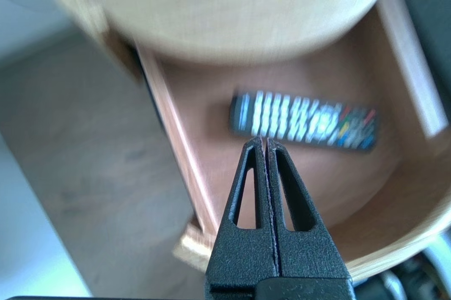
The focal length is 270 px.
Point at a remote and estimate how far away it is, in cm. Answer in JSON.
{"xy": [305, 122], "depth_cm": 33.5}
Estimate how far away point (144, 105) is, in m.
0.83
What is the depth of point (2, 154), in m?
0.78
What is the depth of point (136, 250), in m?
0.82
